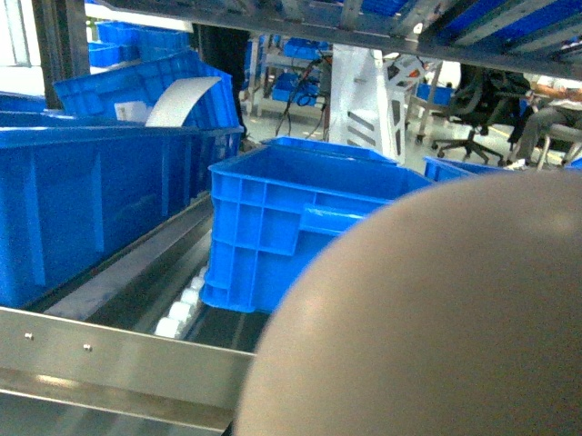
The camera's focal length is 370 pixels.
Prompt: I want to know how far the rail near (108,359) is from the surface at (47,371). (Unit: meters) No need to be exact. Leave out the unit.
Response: 0.07

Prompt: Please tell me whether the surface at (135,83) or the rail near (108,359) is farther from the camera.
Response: surface at (135,83)

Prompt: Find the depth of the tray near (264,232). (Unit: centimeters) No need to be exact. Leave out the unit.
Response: 40

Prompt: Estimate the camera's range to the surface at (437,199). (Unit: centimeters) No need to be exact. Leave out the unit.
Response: 7

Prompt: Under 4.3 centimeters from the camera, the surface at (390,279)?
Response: no

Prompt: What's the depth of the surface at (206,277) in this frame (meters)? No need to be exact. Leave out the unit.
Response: 0.43

